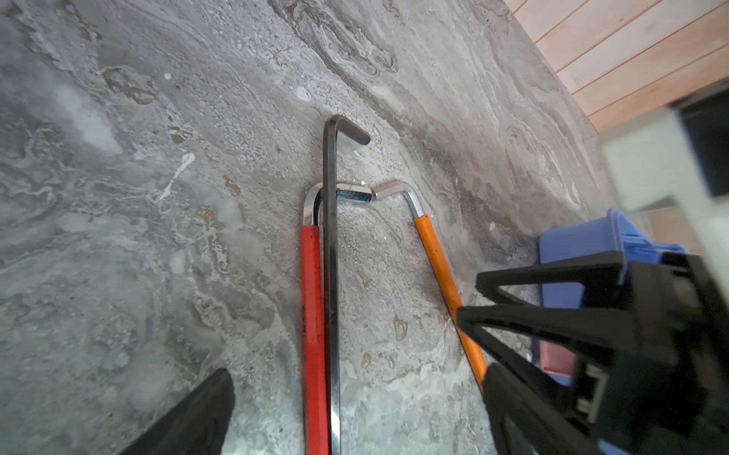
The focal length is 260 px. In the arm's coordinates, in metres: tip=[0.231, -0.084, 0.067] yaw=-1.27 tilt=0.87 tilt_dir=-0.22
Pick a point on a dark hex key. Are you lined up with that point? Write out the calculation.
Dark hex key: at (330, 236)
Where the gripper would land if lowered straight down: (304, 358)
Error right in the picture ≈ 0.011 m
Error up in the picture ≈ 0.063 m
Picture right, in the arm's axes = (cos(yaw), sin(yaw)) = (cos(-1.27), sin(-1.27)) = (0.296, -0.955)
Picture up, in the arm's axes = (-sin(yaw), cos(yaw)) = (0.955, 0.296)
Move = error right × picture right + error up × picture up = 0.011 × (0.296, -0.955) + 0.063 × (0.955, 0.296) = (0.063, 0.008) m
New position = tip + move = (0.231, -0.084) + (0.063, 0.008) = (0.294, -0.076) m
Length of the move = √(0.063² + 0.008²) = 0.064 m
Lined up (within 0.02 m)? 0.064 ≥ 0.02, so no
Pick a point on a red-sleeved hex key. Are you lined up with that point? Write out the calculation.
Red-sleeved hex key: at (311, 315)
Where the gripper would land if lowered straight down: (304, 358)
Error right in the picture ≈ 0.002 m
Error up in the picture ≈ 0.021 m
Picture right, in the arm's axes = (cos(yaw), sin(yaw)) = (cos(-1.27), sin(-1.27)) = (0.296, -0.955)
Picture up, in the arm's axes = (-sin(yaw), cos(yaw)) = (0.955, 0.296)
Move = error right × picture right + error up × picture up = 0.002 × (0.296, -0.955) + 0.021 × (0.955, 0.296) = (0.021, 0.004) m
New position = tip + move = (0.231, -0.084) + (0.021, 0.004) = (0.252, -0.080) m
Length of the move = √(0.021² + 0.004²) = 0.021 m
Lined up (within 0.02 m)? 0.021 ≥ 0.02, so no
